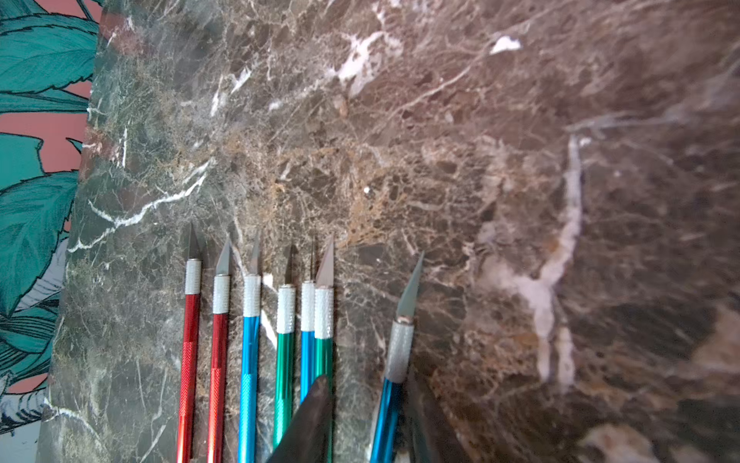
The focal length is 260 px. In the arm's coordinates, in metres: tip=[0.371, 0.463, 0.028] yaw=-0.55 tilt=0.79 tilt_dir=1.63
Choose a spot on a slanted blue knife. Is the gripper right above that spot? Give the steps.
Slanted blue knife: at (390, 396)
Where the gripper would land: (381, 376)
Gap right in the picture ≈ 0.006 m
Gap up in the picture ≈ -0.004 m
Picture right, in the arm's axes = (cos(yaw), sin(yaw)) = (cos(-0.55), sin(-0.55)) = (0.853, -0.523)
Picture up, in the arm's axes = (-sin(yaw), cos(yaw)) = (0.523, 0.853)
Move = gap right × picture right + gap up × picture up = 0.006 × (0.853, -0.523) + (-0.004) × (0.523, 0.853) = (0.003, -0.007) m
Goal = tip + move = (0.371, 0.463) + (0.003, -0.007) = (0.374, 0.456) m
Distance to move = √(0.003² + (-0.007)²) = 0.008 m
Lined up (within 0.02 m)? 0.008 < 0.02, so yes
